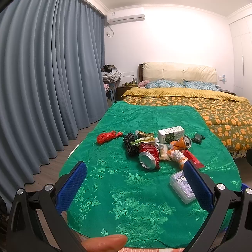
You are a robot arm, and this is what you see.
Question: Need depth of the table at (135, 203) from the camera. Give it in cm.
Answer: about 25.1 centimeters

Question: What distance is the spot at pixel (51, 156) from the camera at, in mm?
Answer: about 1197 millimeters

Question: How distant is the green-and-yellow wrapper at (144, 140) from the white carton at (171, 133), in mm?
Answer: about 150 millimeters

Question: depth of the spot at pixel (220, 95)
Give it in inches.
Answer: about 45.0 inches

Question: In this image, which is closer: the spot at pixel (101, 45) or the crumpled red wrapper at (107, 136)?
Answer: the crumpled red wrapper at (107, 136)

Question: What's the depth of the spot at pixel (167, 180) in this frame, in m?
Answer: about 0.303 meters

